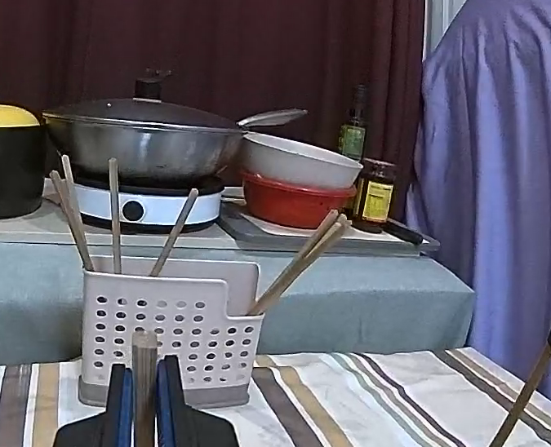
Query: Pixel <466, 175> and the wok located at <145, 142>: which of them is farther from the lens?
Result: pixel <466, 175>
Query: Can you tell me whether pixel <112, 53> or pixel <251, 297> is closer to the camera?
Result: pixel <251, 297>
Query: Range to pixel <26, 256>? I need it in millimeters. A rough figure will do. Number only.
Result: 604
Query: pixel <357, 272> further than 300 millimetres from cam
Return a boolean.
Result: True
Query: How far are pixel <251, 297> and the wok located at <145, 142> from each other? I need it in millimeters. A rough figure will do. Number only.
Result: 268
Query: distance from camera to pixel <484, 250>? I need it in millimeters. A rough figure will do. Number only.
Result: 914
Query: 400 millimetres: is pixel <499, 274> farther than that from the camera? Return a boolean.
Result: True
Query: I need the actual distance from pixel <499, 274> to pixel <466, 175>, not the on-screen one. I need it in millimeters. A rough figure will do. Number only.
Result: 234
